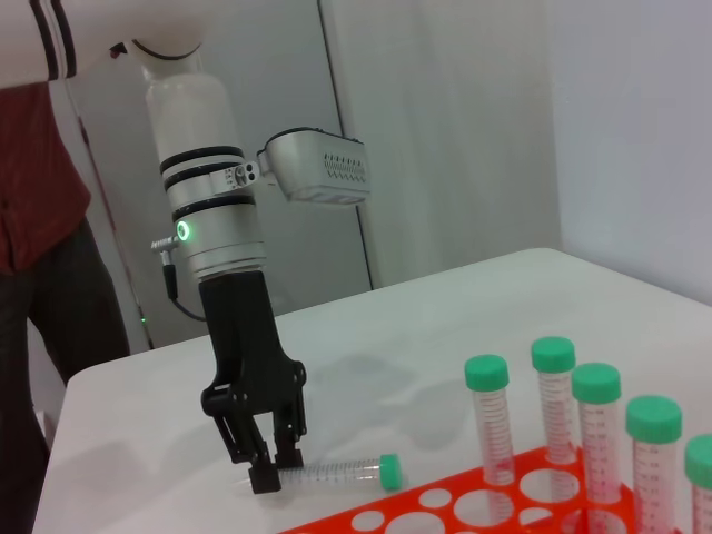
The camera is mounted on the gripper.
> Locate a test tube with one point.
(x=335, y=473)
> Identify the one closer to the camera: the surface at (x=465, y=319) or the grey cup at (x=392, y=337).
I can't spot any grey cup.
